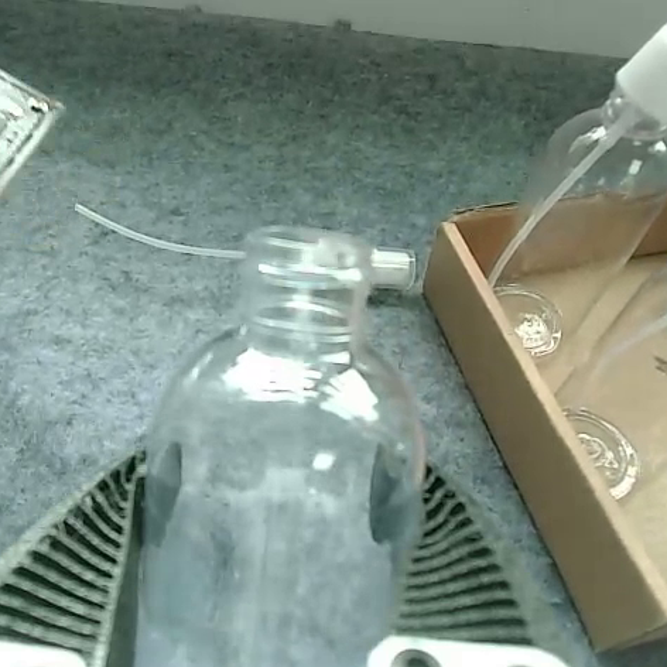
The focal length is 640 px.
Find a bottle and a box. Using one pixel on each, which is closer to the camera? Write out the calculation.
Bottle: at (601, 183), depth ≈ 20.0 cm
Box: at (621, 553), depth ≈ 17.7 cm
Depths: 17.7 < 20.0
Closer: box
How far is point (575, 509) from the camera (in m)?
0.195
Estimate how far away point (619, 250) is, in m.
0.213
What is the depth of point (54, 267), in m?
0.286
